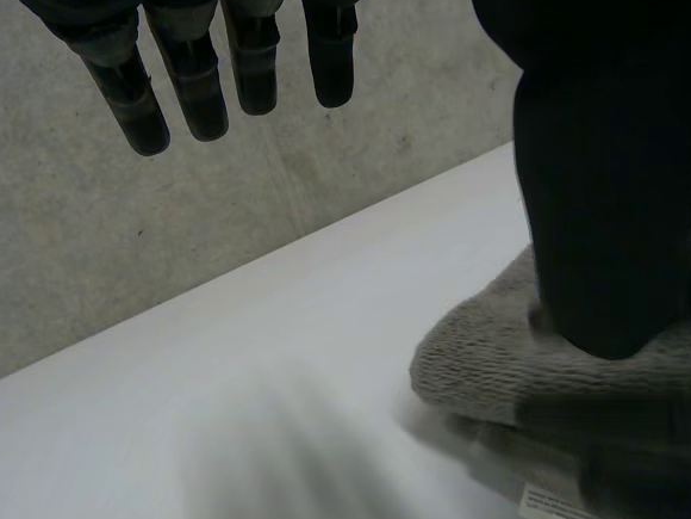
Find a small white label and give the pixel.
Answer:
(567, 507)

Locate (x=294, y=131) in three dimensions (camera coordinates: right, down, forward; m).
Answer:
(-0.074, -0.185, 0.681)

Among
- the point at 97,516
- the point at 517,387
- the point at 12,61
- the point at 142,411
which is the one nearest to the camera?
the point at 517,387

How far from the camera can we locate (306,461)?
27.1 centimetres

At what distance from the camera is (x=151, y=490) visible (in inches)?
11.30

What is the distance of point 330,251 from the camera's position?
60.9 cm

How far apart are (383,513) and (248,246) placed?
51.0cm

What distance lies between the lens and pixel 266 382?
36.7 cm

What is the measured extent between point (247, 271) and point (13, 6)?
0.40 metres

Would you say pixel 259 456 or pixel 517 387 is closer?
pixel 517 387

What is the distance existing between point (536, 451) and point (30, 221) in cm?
60.4

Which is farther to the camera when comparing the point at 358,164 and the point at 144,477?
the point at 358,164

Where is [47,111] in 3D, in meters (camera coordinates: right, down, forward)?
(-0.354, -0.175, 0.551)

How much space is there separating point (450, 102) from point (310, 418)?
0.63m

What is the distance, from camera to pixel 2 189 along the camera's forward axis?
1.795 ft

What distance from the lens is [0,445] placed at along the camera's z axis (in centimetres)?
40.9

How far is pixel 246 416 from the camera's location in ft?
1.09

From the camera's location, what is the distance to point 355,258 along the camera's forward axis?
556mm
